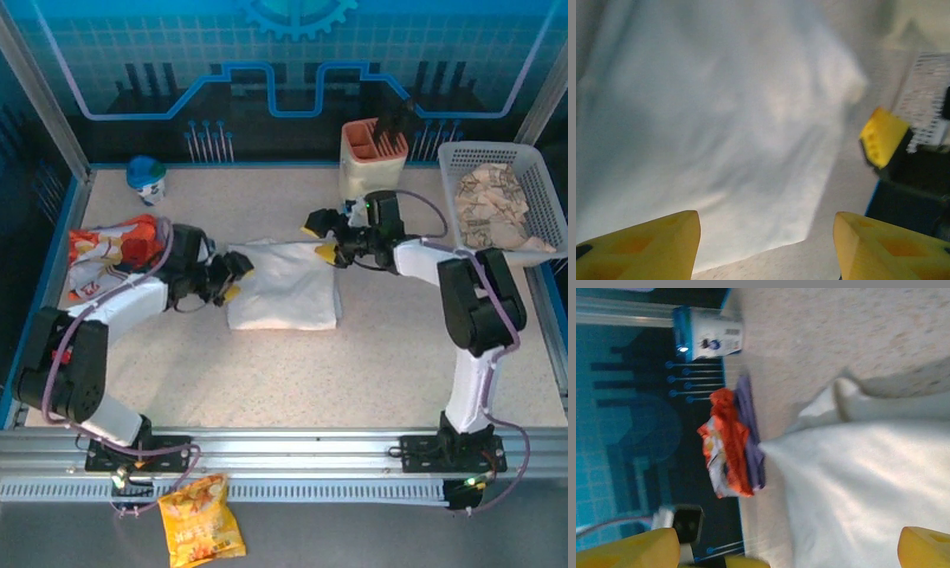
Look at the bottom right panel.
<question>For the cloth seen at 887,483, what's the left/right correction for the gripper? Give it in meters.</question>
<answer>Right by 0.062 meters</answer>
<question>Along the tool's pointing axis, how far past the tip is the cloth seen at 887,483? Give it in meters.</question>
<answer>0.062 meters</answer>
